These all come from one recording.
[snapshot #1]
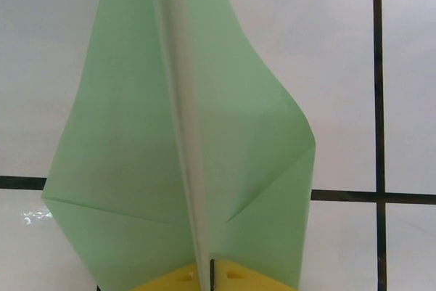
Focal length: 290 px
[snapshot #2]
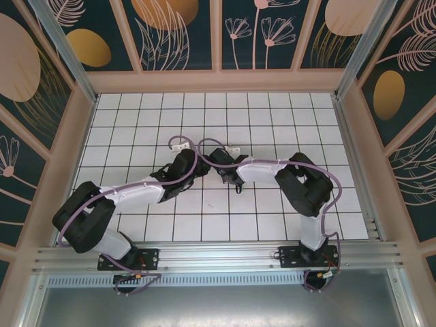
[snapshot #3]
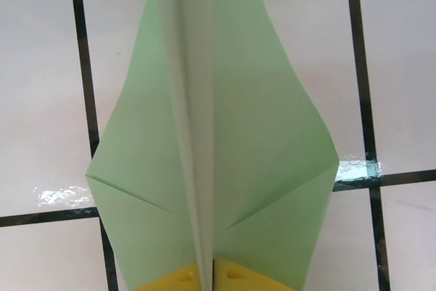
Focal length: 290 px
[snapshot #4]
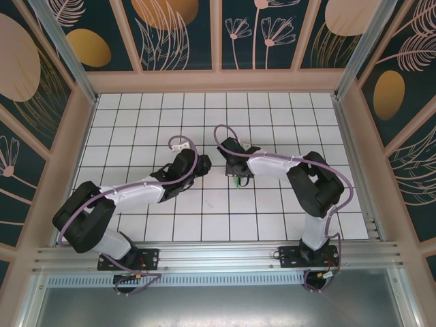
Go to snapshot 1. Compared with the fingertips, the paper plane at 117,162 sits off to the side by 3 centimetres left.
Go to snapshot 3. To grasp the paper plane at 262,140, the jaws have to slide right.
